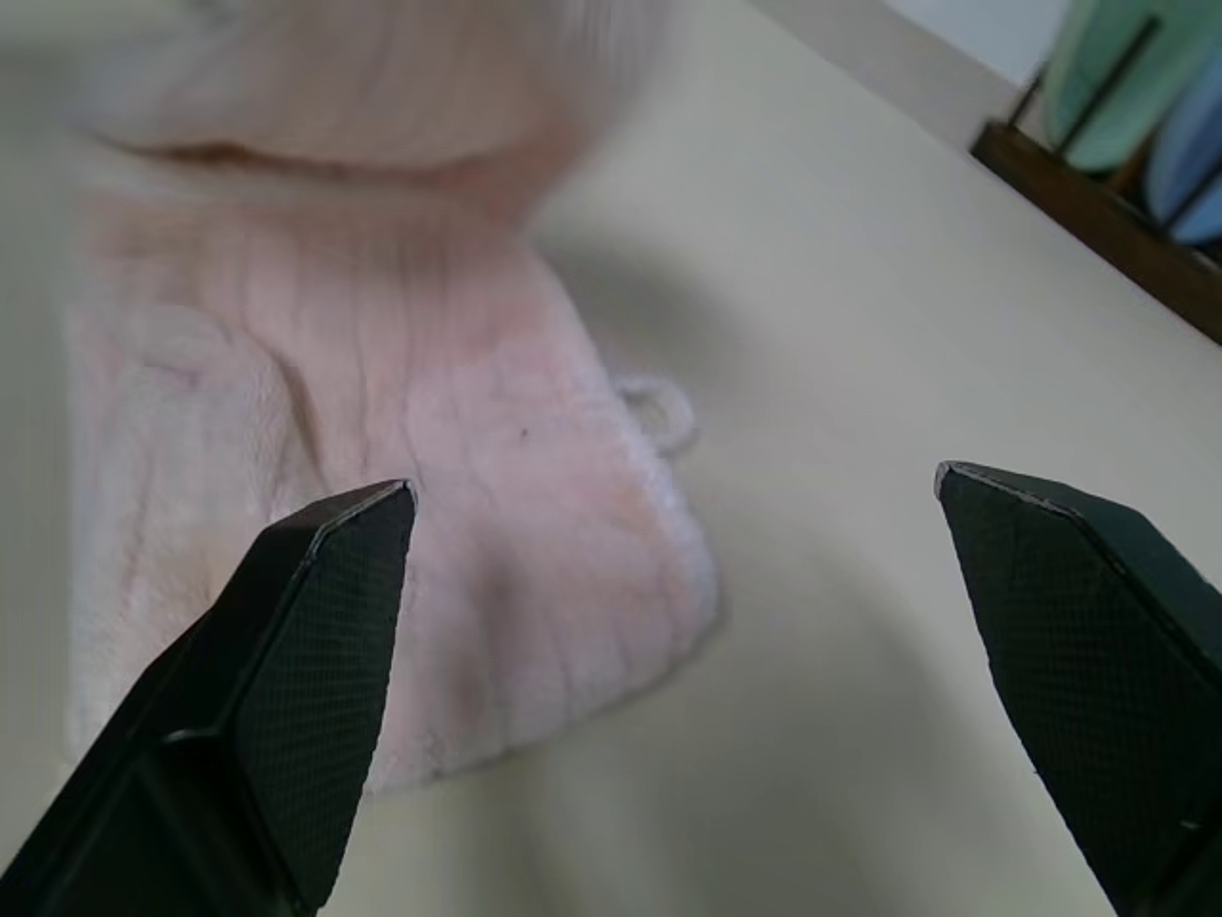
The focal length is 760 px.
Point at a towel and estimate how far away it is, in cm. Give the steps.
Location: (316, 310)
Opposite edges: (74, 397), (616, 392)
Size in pixels = √((616 - 74)² + (397 - 392)²) = 542 px
Real size ≈ 12.7 cm
Distance from the camera = focal length × real size / size in pixels = 760 × 12.7 / 542 = 17.8 cm
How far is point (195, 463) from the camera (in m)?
0.155
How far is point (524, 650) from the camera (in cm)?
15.0
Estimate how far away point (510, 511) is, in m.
0.172
